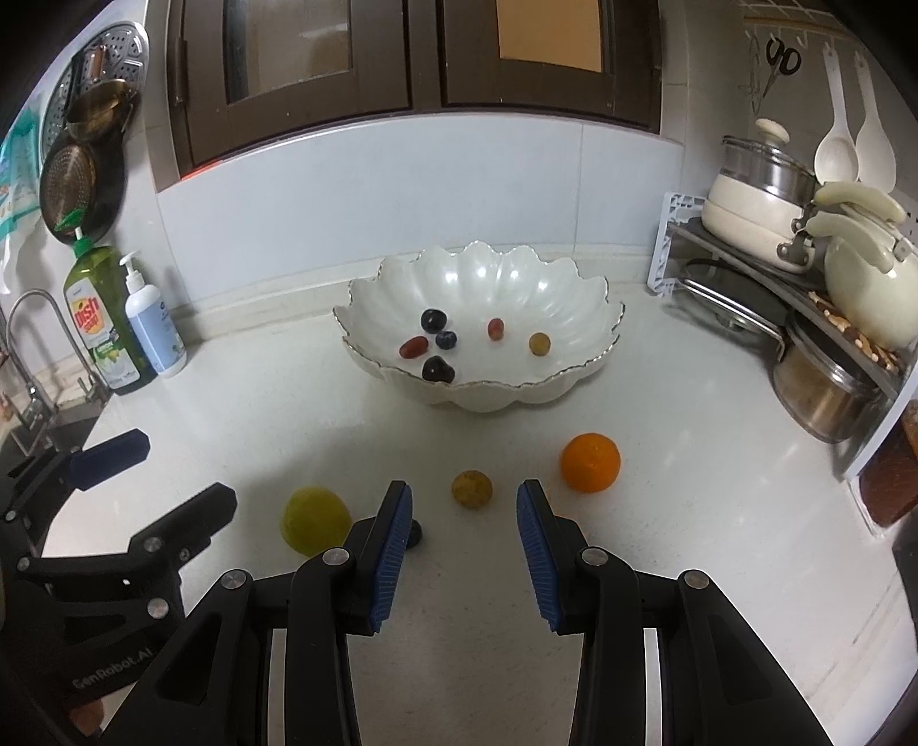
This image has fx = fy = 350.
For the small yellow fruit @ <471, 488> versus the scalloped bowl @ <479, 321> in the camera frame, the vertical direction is down.
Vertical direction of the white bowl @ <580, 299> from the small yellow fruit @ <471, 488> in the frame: up
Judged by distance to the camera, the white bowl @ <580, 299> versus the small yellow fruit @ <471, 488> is farther.
